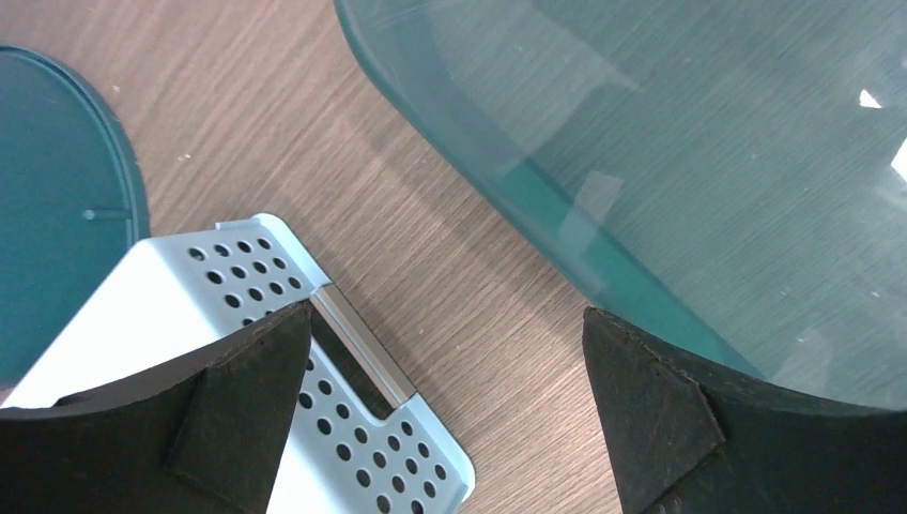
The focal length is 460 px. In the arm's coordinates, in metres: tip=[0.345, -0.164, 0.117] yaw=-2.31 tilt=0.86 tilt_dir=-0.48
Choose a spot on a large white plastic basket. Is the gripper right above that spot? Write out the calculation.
Large white plastic basket: at (194, 284)
Where the gripper would land: (502, 284)
Error right in the image ≈ -0.126 m
Error up in the image ≈ 0.003 m
Image right, in the arm's axes = (cos(yaw), sin(yaw)) = (cos(-2.31), sin(-2.31)) = (-0.674, -0.739)
Image up, in the arm's axes = (-sin(yaw), cos(yaw)) = (0.739, -0.674)
Move = error right × image right + error up × image up = -0.126 × (-0.674, -0.739) + 0.003 × (0.739, -0.674) = (0.087, 0.091) m
New position = tip + move = (0.345, -0.164) + (0.087, 0.091) = (0.432, -0.073) m
Length of the move = √(0.087² + 0.091²) = 0.126 m
Lined up (within 0.02 m)? 0.126 ≥ 0.02, so no
